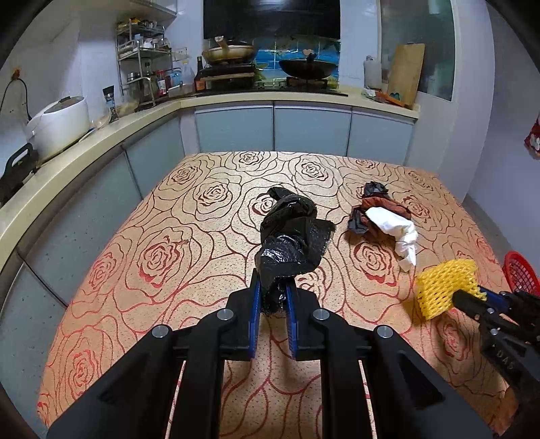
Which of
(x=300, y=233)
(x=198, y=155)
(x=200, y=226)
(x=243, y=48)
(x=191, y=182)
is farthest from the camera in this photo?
(x=243, y=48)

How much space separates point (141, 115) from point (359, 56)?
1.394m

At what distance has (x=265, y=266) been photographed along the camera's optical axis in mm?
99

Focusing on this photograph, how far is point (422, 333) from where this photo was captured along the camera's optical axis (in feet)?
0.478

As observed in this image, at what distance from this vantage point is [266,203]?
1.019 ft

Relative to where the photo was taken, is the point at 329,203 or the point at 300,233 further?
the point at 329,203

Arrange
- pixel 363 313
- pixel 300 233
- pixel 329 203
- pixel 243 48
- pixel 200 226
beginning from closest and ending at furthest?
pixel 300 233, pixel 363 313, pixel 200 226, pixel 329 203, pixel 243 48

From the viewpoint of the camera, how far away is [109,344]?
13.7 cm

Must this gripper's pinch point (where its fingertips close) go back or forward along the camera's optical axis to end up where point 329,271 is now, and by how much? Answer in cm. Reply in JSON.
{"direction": "forward", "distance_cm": 8.5}

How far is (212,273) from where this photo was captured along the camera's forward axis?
216mm

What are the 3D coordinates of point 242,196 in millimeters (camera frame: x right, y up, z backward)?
(-43, 44, -326)

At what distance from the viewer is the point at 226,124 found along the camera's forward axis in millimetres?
861

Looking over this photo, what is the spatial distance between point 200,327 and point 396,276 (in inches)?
8.69

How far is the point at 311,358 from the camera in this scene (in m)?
0.063

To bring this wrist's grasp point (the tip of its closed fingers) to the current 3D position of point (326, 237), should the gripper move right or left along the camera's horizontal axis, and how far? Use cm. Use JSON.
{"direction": "right", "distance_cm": 3.2}

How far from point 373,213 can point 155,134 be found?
2.468ft

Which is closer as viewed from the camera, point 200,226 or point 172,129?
point 200,226

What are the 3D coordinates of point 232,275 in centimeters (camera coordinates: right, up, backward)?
(-3.9, -5.4, -21.4)

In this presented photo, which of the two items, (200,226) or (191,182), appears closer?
(200,226)

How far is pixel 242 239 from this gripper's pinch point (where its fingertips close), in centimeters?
13.0

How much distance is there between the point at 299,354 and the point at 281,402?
0.107m

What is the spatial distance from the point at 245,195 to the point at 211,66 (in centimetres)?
103.6

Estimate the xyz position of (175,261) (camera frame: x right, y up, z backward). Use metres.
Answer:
(-0.112, -0.044, -0.227)

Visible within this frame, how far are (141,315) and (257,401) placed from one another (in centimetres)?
13.9

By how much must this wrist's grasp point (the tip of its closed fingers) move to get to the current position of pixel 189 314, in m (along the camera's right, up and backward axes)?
(-0.077, -0.052, -0.047)

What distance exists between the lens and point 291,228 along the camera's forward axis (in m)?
0.113

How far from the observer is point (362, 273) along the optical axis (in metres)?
0.211
